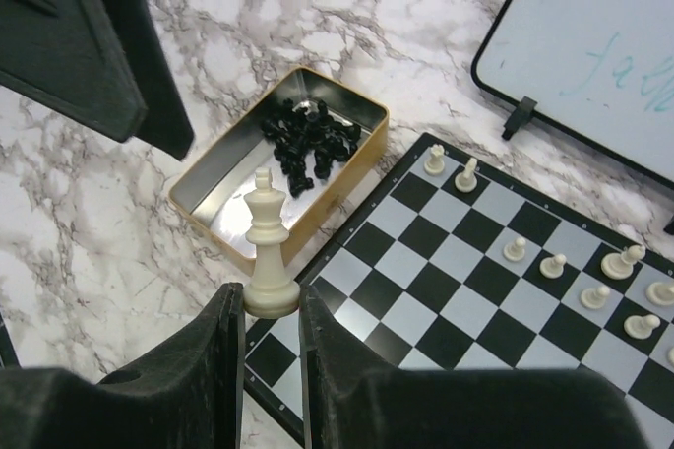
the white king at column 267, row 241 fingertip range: 1.0in
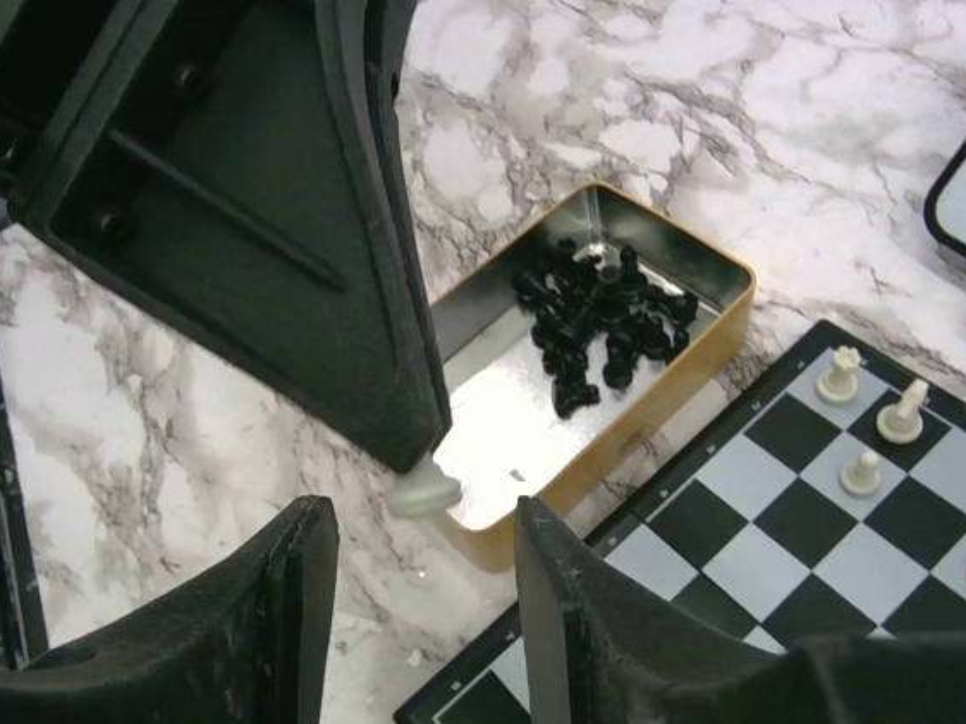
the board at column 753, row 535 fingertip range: 9.0in
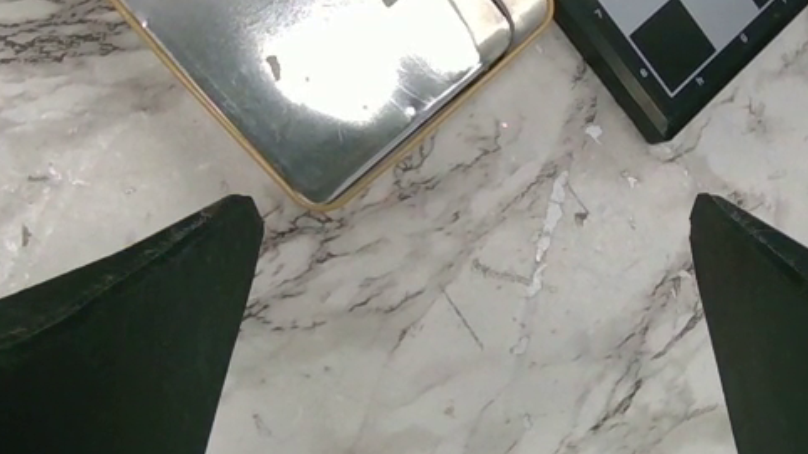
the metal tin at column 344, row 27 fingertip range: 6.1in
